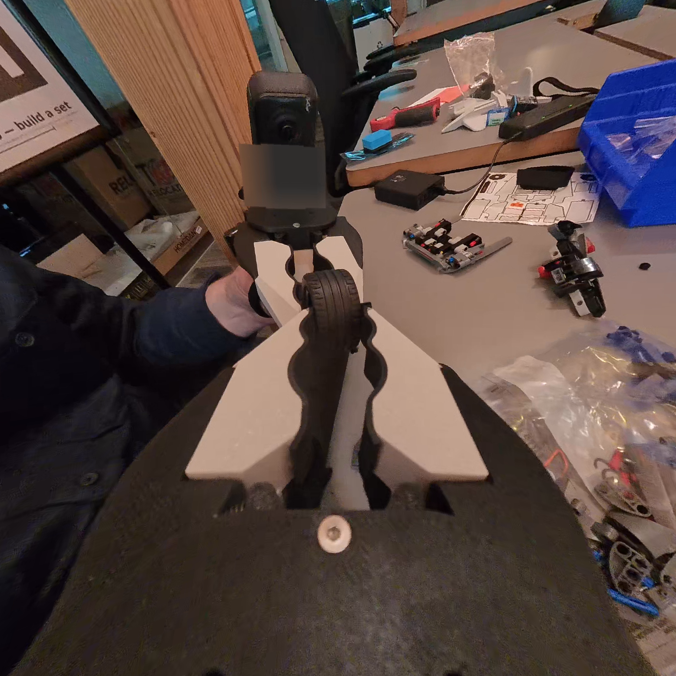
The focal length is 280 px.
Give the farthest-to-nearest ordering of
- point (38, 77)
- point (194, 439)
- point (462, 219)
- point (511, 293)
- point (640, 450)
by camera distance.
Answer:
point (38, 77)
point (462, 219)
point (511, 293)
point (640, 450)
point (194, 439)

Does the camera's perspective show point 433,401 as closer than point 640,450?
Yes

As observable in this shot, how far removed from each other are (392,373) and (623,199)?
1.326ft

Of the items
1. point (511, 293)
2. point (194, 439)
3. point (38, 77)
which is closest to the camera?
point (194, 439)

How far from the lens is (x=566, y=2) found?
115.1 cm

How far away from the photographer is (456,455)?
0.07 metres

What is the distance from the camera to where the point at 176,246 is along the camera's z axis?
2.09 metres

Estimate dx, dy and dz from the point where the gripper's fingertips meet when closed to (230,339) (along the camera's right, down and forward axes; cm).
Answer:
(-13.5, 1.7, 20.0)

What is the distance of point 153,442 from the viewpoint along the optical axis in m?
0.07

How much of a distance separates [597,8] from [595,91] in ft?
3.05

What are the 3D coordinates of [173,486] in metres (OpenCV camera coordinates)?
(-0.035, 0.031, 0.060)

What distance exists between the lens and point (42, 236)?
2.24 m

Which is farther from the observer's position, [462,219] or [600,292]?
[462,219]

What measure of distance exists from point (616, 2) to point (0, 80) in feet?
5.03

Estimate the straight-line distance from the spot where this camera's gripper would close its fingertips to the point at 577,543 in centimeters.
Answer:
12.1

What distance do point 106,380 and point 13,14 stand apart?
0.59m

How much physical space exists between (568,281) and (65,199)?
3.26m

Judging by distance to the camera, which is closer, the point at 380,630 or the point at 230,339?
the point at 380,630

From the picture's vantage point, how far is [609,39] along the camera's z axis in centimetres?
72.8

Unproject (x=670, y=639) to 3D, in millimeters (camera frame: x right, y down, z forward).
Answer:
(170, 154, 145)

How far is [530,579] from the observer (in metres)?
0.04

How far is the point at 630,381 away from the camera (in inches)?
8.91

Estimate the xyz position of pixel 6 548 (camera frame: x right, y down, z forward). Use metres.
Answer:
(-0.229, 0.145, 0.196)

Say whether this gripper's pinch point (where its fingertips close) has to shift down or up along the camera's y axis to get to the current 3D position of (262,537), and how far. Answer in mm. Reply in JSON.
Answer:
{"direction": "down", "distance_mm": 49}

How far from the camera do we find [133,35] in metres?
0.39

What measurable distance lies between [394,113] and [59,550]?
887 mm

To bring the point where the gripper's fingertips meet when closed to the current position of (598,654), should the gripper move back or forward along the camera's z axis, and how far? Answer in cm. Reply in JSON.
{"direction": "back", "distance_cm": 11.5}
